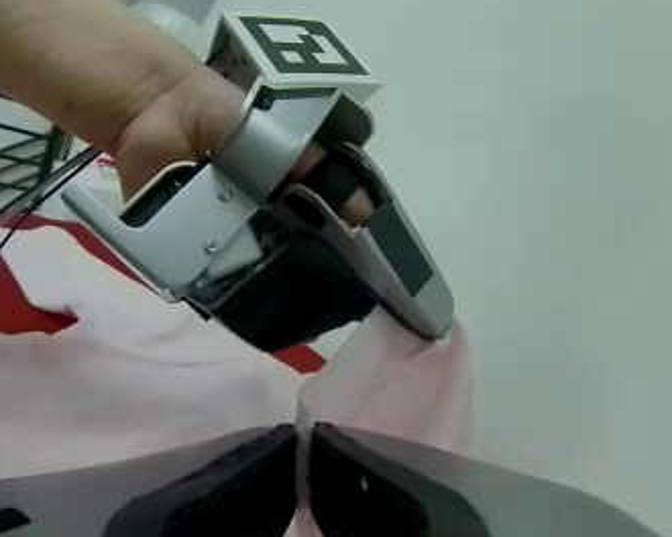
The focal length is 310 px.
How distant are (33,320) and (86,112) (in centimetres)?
29.8

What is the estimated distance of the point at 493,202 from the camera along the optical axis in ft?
1.346

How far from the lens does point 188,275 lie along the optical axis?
9.7 centimetres

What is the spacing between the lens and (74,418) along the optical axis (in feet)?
0.566

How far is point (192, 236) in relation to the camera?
9.8 centimetres

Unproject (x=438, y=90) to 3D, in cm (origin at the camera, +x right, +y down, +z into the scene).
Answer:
(17.2, -29.1, 46.0)

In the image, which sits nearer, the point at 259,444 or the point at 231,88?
the point at 259,444

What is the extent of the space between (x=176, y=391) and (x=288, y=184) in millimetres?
244

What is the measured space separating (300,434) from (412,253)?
0.291ft

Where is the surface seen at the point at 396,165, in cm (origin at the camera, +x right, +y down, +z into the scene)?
(9.9, -16.6, 48.6)

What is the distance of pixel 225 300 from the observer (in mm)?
135

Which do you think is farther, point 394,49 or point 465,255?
point 394,49

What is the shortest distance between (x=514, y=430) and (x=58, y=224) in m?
0.866

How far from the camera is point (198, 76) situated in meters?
0.111

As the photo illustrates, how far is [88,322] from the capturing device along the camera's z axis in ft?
0.899

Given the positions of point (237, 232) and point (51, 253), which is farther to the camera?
point (51, 253)

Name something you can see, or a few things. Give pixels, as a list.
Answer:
- shirt [422, 383]

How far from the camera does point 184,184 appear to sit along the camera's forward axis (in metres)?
0.103
